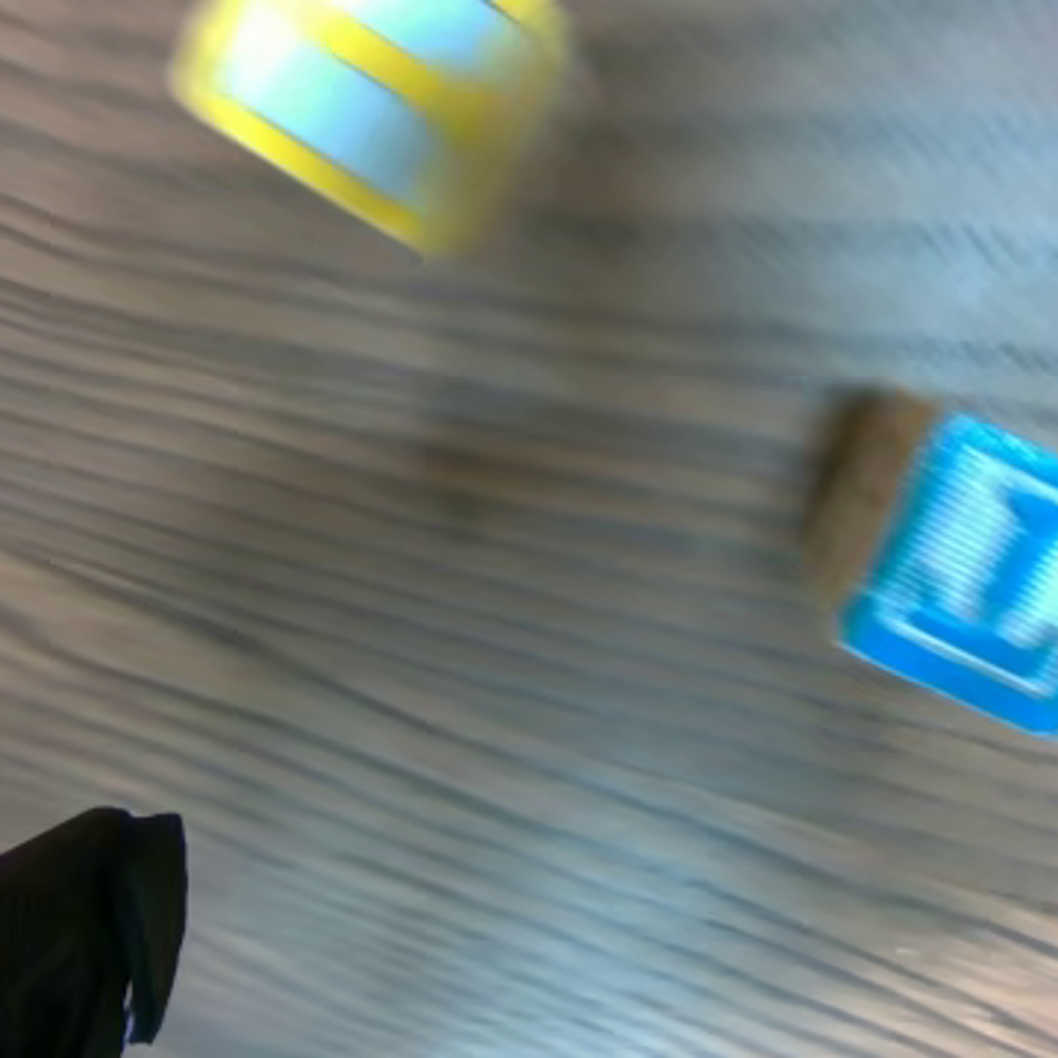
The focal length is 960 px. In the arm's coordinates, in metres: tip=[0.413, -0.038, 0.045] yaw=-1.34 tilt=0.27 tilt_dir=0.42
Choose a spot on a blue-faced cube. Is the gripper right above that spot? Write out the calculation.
Blue-faced cube: pixel (988, 553)
Going straight down, the gripper lands at: (628, 692)
Gap right in the image ≈ 0.041 m
Gap up in the image ≈ 0.029 m
Image right, in the arm's axes = (cos(yaw), sin(yaw)) = (cos(-1.34), sin(-1.34)) = (0.229, -0.973)
Image up, in the arm's axes = (-sin(yaw), cos(yaw)) = (0.973, 0.229)
Move = gap right × image right + gap up × image up = 0.041 × (0.229, -0.973) + 0.029 × (0.973, 0.229) = (0.038, -0.033) m
Goal = tip + move = (0.413, -0.038) + (0.038, -0.033) = (0.451, -0.071) m
Distance to move = √(0.038² + (-0.033)²) = 0.050 m
Lined up (within 0.02 m)? 0.050 ≥ 0.02, so no
